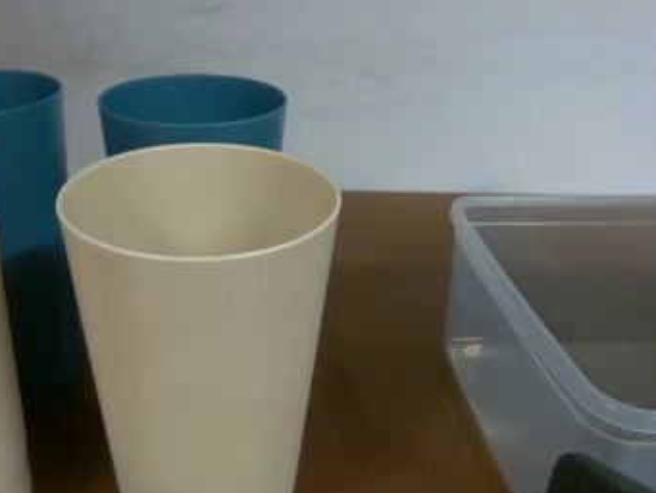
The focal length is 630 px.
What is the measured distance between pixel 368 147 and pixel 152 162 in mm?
419

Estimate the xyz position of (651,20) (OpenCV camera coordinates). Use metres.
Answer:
(0.287, -0.202, 0.602)

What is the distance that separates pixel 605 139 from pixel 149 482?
0.582 meters

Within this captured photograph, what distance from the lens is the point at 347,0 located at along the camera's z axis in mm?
563

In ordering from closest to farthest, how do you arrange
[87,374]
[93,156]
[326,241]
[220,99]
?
1. [326,241]
2. [220,99]
3. [87,374]
4. [93,156]

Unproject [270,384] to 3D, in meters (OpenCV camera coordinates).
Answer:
(-0.019, 0.044, 0.197)

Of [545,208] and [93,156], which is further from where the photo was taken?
[93,156]

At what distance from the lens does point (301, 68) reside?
0.586 meters

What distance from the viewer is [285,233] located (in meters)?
0.236

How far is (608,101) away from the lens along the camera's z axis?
2.078 feet

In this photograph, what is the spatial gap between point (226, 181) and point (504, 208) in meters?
0.196

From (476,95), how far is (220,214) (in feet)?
1.413

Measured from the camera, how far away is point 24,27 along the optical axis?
1.770 ft

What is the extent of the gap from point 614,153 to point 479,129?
0.463 feet

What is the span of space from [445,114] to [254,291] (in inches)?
19.22

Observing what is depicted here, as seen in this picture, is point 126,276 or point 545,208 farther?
point 545,208

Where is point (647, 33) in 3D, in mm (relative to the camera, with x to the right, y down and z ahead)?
(286, -192, 607)

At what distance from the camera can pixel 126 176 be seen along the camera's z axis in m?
0.222

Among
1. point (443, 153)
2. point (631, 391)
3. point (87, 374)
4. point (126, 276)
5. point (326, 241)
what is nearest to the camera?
point (126, 276)

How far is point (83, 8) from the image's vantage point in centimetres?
53.8

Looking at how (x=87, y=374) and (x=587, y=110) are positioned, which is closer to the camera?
(x=87, y=374)

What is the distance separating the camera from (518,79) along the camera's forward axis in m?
0.614

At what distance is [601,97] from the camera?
0.632 metres
